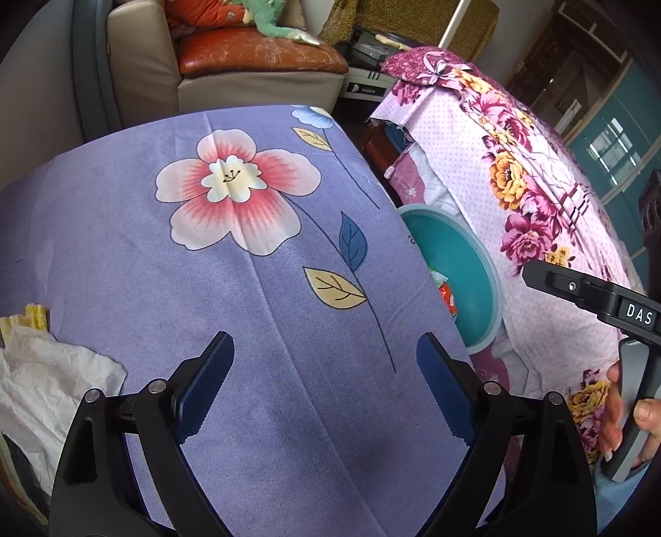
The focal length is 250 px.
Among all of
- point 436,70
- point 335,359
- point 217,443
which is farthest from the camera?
point 436,70

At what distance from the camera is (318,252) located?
215mm

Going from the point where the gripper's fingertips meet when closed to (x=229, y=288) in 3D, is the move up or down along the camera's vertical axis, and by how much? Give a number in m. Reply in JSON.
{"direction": "up", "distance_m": 0.020}

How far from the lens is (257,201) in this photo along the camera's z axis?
0.221 m

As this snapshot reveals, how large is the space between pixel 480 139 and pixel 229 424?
24.45 inches

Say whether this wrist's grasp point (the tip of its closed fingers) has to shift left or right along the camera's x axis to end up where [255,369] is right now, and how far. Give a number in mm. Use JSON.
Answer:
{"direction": "left", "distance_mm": 47}

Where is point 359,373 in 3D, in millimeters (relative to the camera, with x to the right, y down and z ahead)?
(27, 79, 179)

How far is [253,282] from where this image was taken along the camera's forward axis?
18.9 cm

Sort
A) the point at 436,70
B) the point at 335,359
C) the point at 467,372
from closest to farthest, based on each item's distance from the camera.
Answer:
1. the point at 467,372
2. the point at 335,359
3. the point at 436,70

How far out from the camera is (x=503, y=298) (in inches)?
17.36

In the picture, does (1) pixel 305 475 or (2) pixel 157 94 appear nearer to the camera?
(1) pixel 305 475

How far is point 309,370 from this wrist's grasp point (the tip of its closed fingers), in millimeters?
57

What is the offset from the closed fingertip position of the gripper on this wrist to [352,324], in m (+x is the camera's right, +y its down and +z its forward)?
(0.023, 0.009, 0.064)

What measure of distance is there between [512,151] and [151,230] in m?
0.600

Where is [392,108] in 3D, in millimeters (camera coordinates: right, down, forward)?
(203, -468, 618)

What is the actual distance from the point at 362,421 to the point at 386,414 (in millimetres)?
20

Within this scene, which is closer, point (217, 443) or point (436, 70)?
point (217, 443)

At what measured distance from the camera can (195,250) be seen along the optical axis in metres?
0.187

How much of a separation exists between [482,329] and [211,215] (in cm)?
39.0

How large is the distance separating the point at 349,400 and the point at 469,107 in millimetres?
608

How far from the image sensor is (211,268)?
0.185m

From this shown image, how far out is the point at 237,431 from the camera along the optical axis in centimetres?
13.9

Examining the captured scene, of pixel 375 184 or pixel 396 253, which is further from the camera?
pixel 375 184

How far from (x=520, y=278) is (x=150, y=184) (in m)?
0.623

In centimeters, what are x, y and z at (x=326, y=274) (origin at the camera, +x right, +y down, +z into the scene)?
(0.2, 0.5, 20.7)

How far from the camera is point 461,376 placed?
75mm

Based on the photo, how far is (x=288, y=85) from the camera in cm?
75.8
